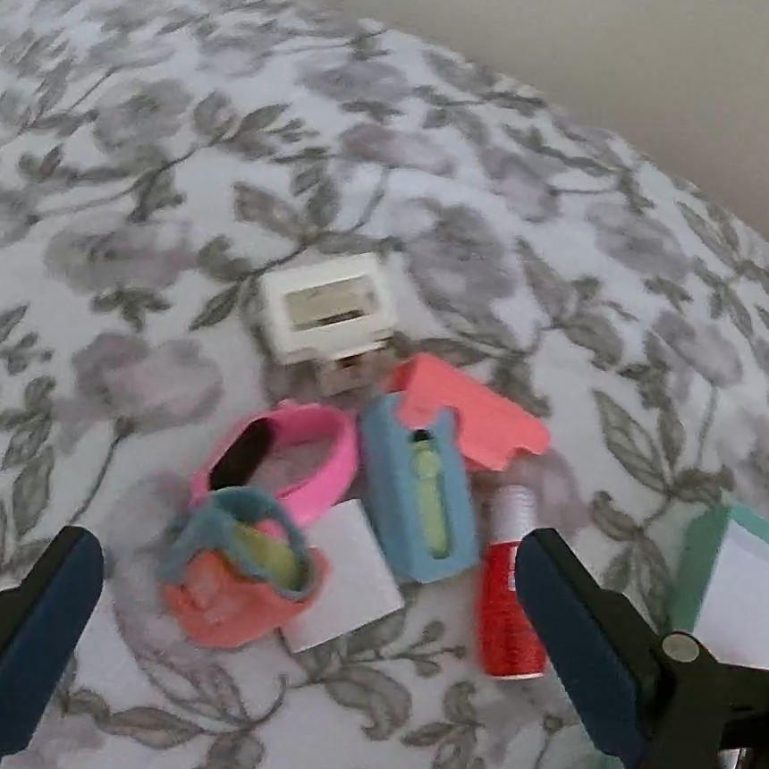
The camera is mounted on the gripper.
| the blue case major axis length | 5.6 cm |
